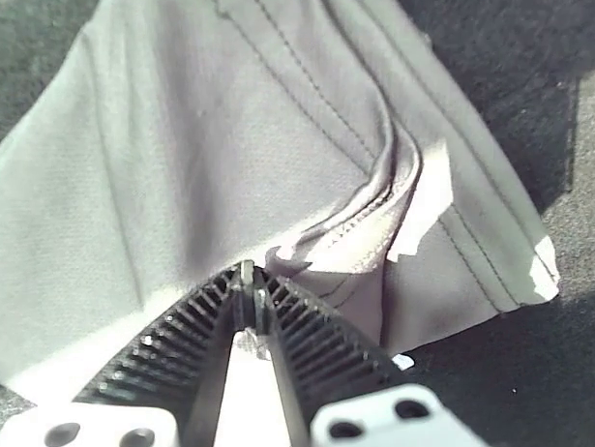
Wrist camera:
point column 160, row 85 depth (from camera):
5 inches
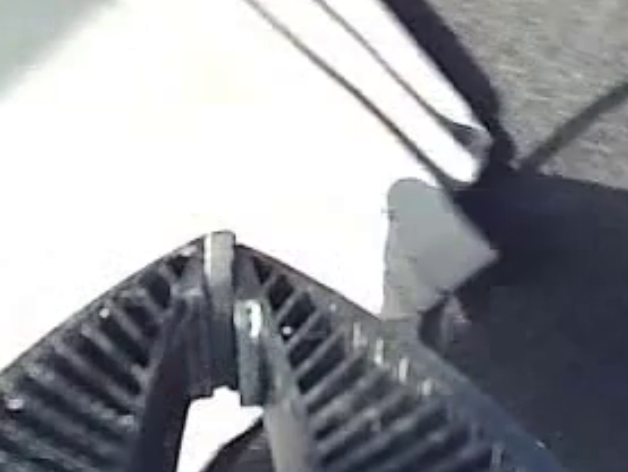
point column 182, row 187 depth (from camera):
8 inches
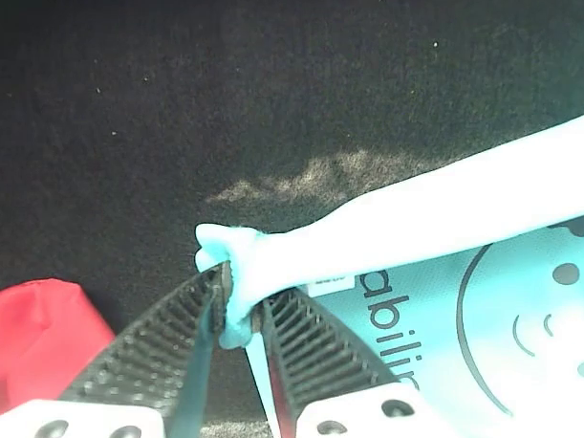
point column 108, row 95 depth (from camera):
7 inches
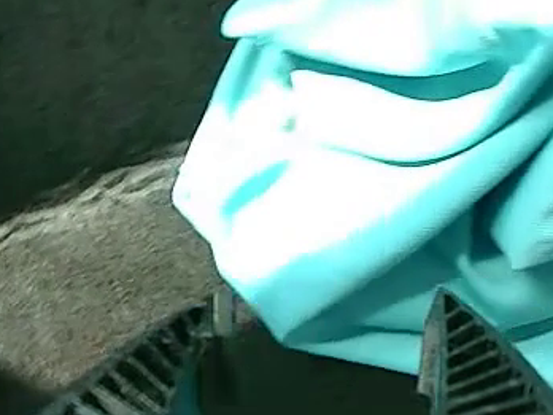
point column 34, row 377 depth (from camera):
12 inches
